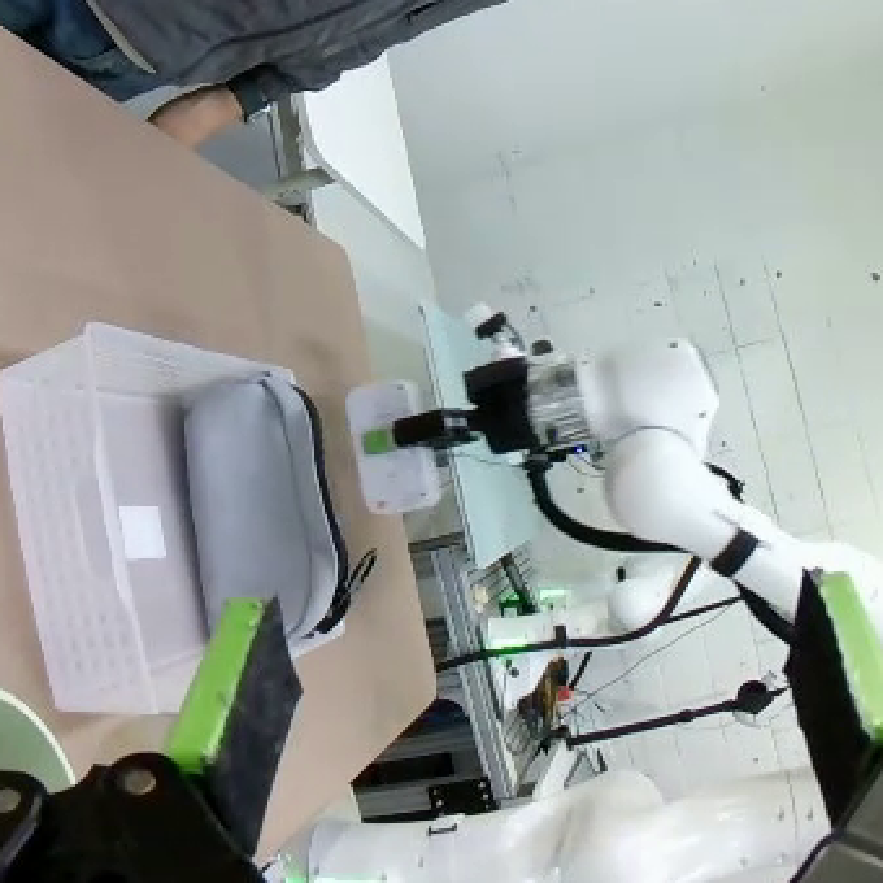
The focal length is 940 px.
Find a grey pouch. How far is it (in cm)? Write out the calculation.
Position in the image: (258, 499)
Opposite edges: (254, 379), (297, 638)
Span in the image = √((297 − 254)² + (638 − 379)²) = 263 px
True span ≈ 18.6 cm
Distance from the camera = focal length × true span / span in the image = 940 × 18.6 / 263 = 66.5 cm
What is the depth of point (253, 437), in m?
0.63
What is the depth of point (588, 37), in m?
3.09
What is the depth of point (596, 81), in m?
3.38
